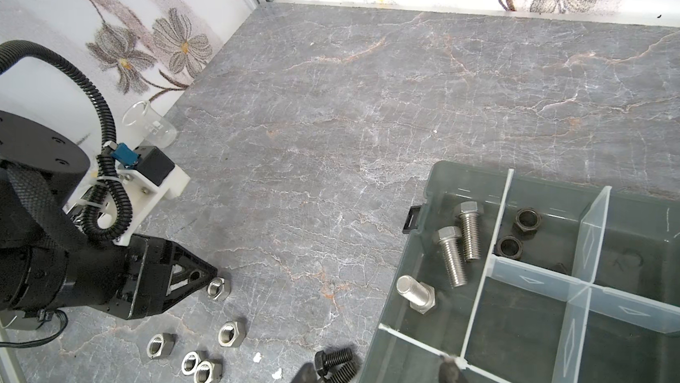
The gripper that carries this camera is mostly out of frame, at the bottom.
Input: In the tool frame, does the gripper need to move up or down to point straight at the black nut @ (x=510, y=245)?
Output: down
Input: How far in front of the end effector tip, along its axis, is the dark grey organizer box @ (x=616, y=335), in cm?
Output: around 9.0cm
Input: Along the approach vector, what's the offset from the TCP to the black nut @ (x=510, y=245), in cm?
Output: around 15.4cm
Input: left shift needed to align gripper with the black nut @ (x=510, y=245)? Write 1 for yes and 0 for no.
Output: 0
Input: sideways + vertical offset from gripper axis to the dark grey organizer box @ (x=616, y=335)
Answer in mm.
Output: right: 182mm and down: 75mm
